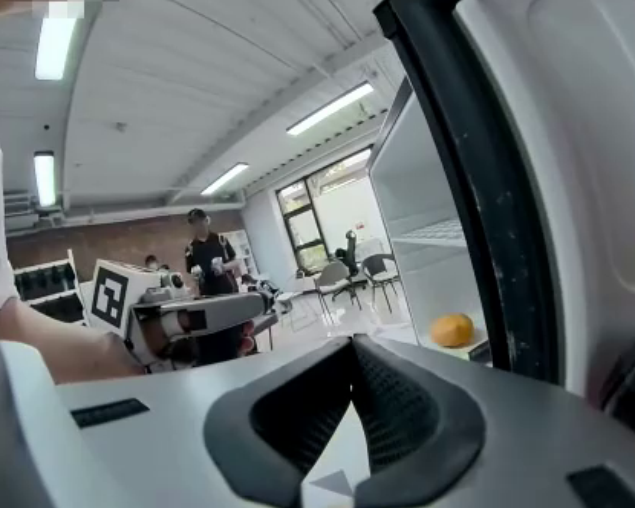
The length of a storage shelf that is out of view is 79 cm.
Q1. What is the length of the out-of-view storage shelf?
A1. The out-of-view storage shelf is 79 cm long.

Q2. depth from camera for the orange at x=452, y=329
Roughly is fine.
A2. Approximately 0.4 meters.

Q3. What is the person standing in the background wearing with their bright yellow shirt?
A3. The person standing in the background is wearing a dark shirt, not a bright yellow one.

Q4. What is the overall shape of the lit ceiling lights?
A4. The ceiling lights are long, narrow rectangles.

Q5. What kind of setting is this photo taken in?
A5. An indoor workspace or lab

